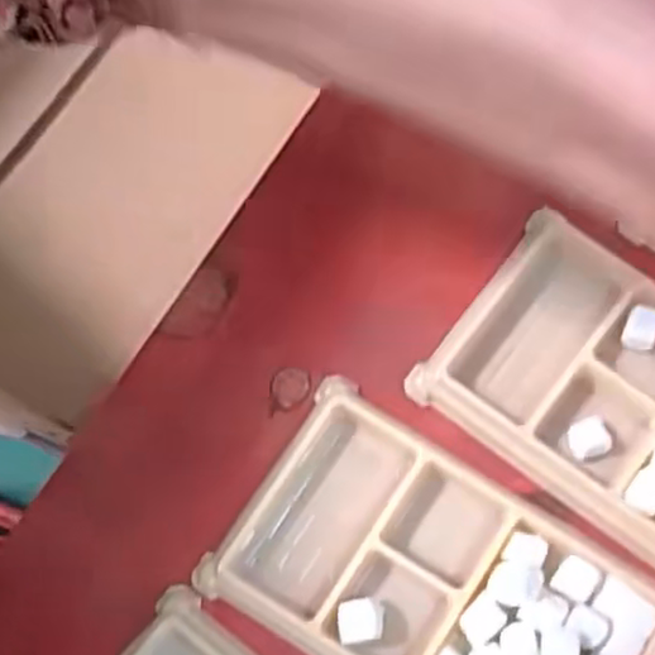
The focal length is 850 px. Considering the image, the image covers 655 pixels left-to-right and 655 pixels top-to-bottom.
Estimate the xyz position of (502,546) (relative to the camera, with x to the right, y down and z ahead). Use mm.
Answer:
(55, 68, 253)

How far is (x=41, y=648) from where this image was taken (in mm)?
258

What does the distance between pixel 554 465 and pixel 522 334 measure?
4.8 centimetres

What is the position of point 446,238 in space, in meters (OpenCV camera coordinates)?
(0.042, -0.028, 0.296)

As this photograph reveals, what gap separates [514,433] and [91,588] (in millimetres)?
142

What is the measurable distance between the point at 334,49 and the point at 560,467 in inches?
5.60

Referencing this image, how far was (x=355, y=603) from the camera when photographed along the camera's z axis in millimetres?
247

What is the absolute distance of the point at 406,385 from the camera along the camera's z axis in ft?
0.92

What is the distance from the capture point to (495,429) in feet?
0.88

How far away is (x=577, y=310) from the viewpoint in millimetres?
284

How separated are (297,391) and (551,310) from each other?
8.9 cm

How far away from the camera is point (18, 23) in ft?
0.84

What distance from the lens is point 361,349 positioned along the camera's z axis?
0.954ft

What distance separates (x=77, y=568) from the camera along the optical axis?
268 millimetres

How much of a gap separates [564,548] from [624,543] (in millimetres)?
23

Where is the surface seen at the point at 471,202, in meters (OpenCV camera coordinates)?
(0.050, -0.040, 0.295)

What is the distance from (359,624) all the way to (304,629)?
0.055 feet

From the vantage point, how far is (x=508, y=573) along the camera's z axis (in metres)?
0.25
